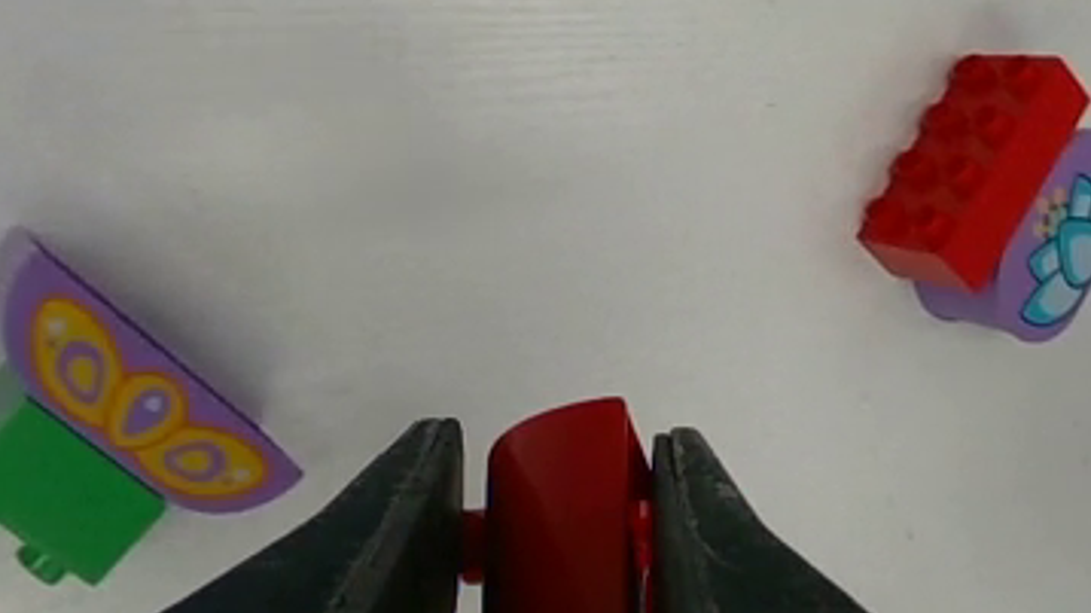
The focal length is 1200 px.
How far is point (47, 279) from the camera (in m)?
0.195
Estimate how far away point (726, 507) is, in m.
0.113
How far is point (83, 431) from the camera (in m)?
0.201
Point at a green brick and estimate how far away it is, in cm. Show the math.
Pixel: (16, 468)
Endpoints: (4, 528), (80, 436)
Size in the image = sqrt((80 - 4)^2 + (528 - 436)^2) = 119 px
Real size: about 1.9 cm
Depth = focal length * real size / size in the image = 1200 * 1.9 / 119 = 19.2 cm
